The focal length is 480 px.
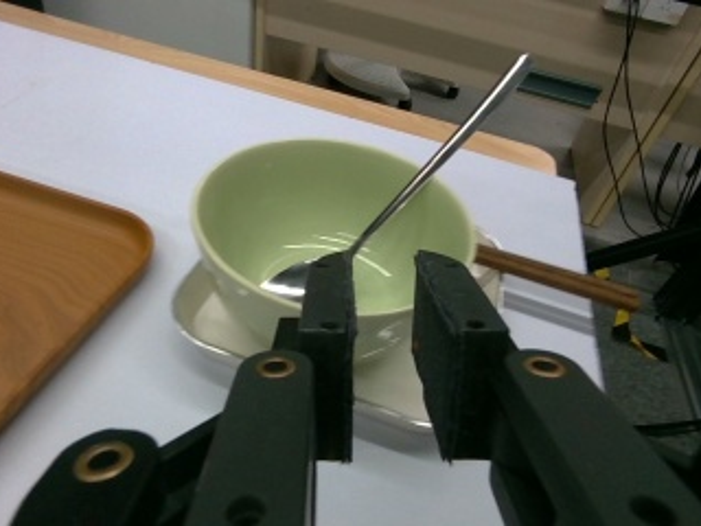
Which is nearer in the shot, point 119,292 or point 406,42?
point 119,292

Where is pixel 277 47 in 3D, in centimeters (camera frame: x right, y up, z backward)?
(-24.1, 70.7, -154.9)

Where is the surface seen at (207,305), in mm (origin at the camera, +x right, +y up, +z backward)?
(-71, -21, -236)

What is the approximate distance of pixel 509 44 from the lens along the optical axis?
125.4cm

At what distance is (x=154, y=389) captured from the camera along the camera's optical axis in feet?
0.654

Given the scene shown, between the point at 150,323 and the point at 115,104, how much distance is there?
0.782 feet

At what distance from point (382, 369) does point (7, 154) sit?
11.07 inches

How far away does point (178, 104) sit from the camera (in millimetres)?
394

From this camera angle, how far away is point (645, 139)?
1274mm

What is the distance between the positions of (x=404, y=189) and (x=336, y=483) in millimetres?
134

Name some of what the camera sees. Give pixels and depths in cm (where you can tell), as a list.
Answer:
- pale green bowl (253, 209): 23.7 cm
- white saucer (209, 329): 22.4 cm
- metal spoon (439, 154)

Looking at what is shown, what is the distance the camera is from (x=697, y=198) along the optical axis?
110.8 centimetres

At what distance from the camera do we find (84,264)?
0.243m

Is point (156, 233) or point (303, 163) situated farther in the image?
point (156, 233)

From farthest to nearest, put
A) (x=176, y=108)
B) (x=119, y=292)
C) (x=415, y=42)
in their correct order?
(x=415, y=42)
(x=176, y=108)
(x=119, y=292)

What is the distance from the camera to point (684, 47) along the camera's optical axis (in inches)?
44.48

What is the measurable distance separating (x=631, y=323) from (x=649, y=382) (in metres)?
0.183

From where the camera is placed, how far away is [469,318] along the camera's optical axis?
0.256 ft
